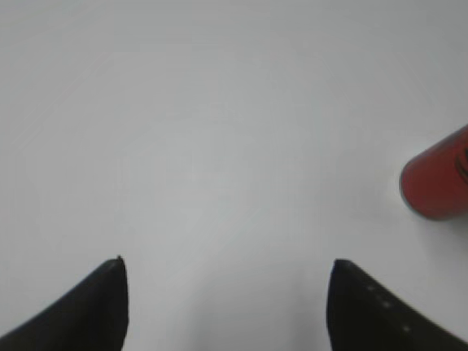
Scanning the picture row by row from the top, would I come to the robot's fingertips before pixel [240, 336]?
Yes.
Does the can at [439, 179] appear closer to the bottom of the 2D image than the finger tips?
No.
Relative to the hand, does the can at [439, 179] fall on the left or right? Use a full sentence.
With respect to the fingers, the can at [439, 179] is located on the right.
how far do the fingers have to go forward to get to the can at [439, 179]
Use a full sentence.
Moving straight along its axis, the tool tip reaches the level of the can at [439, 179] after 15.1 centimeters.
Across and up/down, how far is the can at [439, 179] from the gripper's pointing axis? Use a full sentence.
In gripper coordinates, pointing the fingers straight at the can at [439, 179] calls for a shift of 14.4 centimeters right and 2.2 centimeters down.
